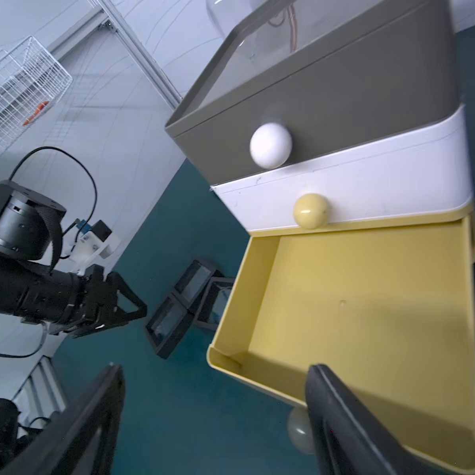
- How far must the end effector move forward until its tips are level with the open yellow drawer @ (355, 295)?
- Estimated 14.4 cm.
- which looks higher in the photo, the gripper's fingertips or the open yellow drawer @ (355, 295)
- The open yellow drawer @ (355, 295) is higher in the photo.
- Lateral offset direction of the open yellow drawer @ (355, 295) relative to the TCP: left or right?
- Right, as far as I can tell.
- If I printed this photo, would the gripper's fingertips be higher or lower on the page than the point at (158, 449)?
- In the photo, the gripper's fingertips appear higher than the point at (158, 449).
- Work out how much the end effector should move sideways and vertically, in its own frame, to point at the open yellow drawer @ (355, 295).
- The gripper should go 14.1 cm to the right and 7.5 cm down.
